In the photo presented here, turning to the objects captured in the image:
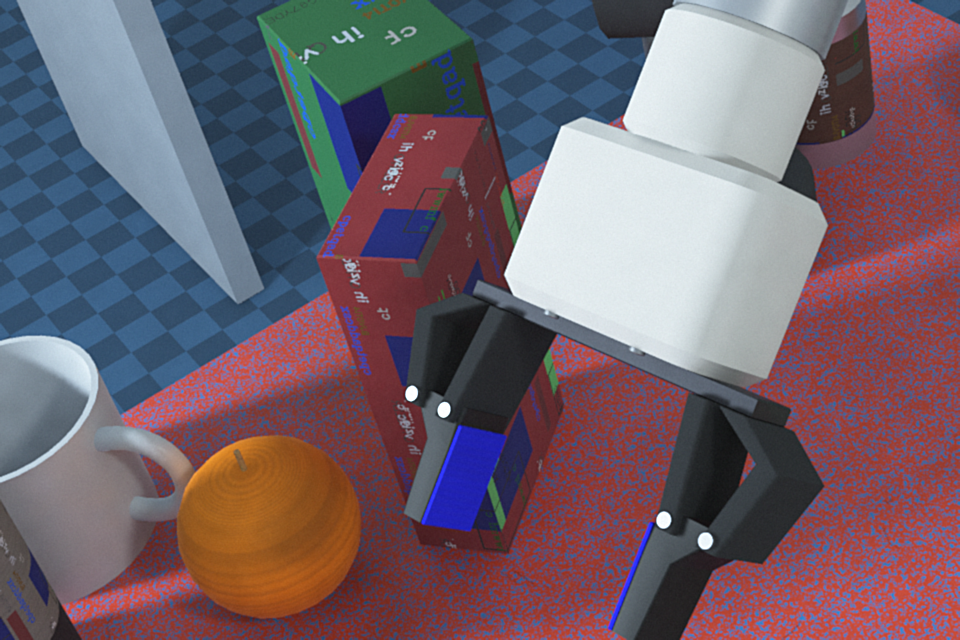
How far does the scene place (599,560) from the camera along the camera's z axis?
0.721m

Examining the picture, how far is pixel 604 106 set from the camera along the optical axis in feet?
7.991

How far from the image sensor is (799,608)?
0.683 meters

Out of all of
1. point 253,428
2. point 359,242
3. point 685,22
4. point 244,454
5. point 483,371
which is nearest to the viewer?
point 685,22

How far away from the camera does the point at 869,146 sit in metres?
0.877

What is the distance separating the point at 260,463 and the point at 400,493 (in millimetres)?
87

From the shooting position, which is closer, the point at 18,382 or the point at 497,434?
the point at 497,434

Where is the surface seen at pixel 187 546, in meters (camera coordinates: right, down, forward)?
(-0.115, 0.089, 0.706)

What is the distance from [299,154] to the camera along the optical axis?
2.508 m

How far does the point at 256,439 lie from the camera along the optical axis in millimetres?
723

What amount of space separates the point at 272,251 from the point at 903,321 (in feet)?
5.384

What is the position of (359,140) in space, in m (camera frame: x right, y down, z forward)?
(-0.050, -0.074, 0.738)

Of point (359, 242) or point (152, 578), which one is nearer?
point (359, 242)

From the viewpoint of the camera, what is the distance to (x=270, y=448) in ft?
2.339

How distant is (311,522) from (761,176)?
266 mm

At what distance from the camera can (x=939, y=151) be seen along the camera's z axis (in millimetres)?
863

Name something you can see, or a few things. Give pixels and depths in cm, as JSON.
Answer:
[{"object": "box", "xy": [413, 259], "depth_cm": 63.0}]

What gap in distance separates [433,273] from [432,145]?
60 millimetres
